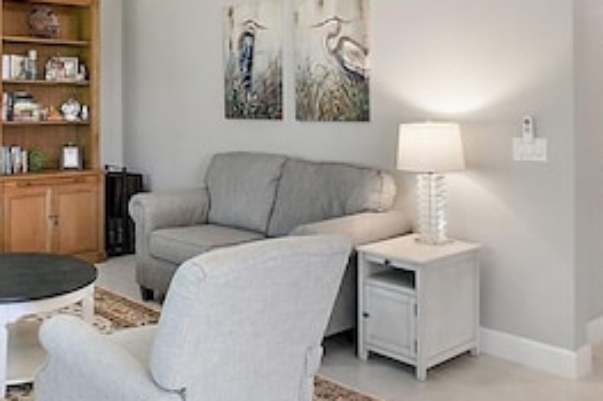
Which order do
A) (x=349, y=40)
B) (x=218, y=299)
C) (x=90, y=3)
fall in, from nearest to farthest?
1. (x=218, y=299)
2. (x=349, y=40)
3. (x=90, y=3)

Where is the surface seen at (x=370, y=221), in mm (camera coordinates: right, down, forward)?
(354, 96, 4080)

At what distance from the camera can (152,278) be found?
460 centimetres

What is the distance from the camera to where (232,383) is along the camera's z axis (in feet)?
6.92

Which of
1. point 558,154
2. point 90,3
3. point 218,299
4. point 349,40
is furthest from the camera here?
point 90,3

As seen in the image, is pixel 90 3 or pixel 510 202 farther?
pixel 90 3

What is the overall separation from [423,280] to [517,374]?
2.37 feet

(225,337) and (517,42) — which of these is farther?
(517,42)

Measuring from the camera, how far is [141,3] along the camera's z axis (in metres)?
6.02

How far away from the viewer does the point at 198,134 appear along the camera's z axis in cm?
566

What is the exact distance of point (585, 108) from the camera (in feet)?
12.9

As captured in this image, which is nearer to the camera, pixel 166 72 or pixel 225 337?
pixel 225 337

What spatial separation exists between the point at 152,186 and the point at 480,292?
3.13 meters

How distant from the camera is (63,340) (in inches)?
87.5

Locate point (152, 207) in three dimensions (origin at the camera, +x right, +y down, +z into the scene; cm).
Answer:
(-104, 5, 464)

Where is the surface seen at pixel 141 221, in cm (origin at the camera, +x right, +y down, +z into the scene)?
(-112, 14, 464)

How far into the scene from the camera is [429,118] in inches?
168

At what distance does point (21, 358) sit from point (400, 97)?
2.68 m

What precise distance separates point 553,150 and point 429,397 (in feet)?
4.62

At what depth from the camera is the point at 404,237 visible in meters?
4.19

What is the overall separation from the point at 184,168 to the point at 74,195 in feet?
3.21

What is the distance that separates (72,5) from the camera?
5.52 meters

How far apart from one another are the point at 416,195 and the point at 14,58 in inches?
130
